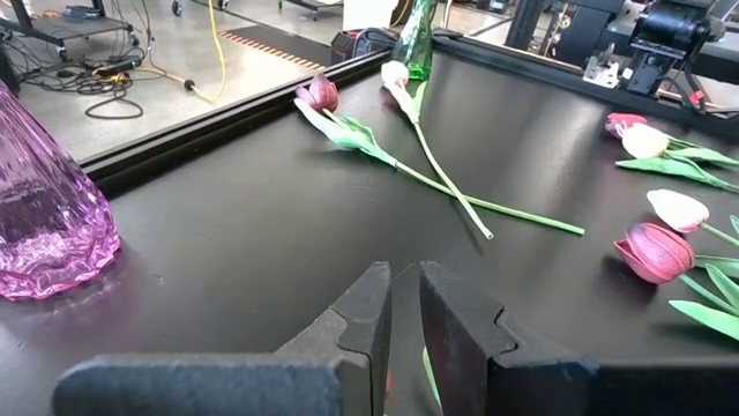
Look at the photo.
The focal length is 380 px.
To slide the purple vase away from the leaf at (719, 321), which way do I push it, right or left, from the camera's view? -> left
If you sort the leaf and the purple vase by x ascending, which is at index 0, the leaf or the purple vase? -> the purple vase
